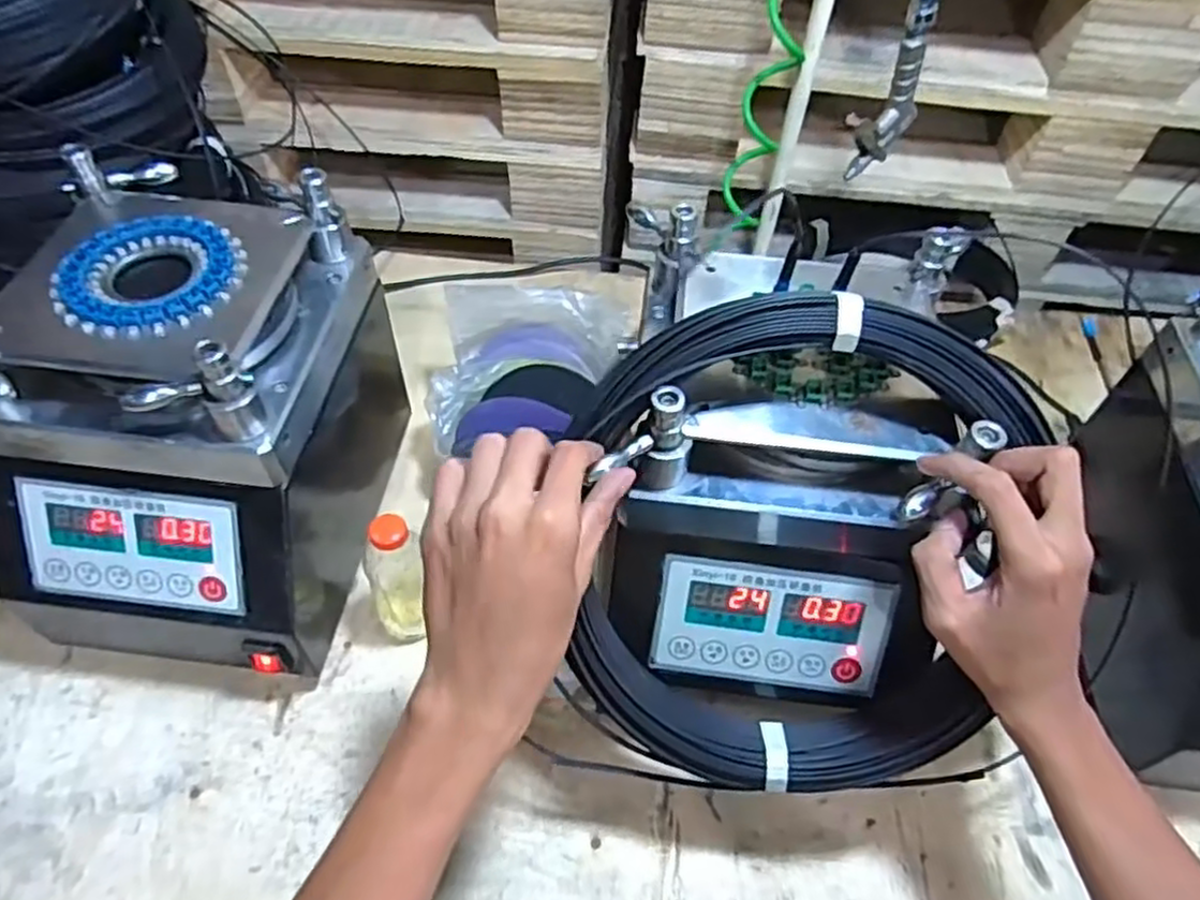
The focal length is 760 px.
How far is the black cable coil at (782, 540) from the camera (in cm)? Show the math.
Edges: (809, 291), (809, 792)
Actual size: about 30.6 cm
Size in the image = 792 - 291 = 501 px
Distance from the camera = focal length * actual size / size in the image = 760 * 30.6 / 501 = 46.4 cm
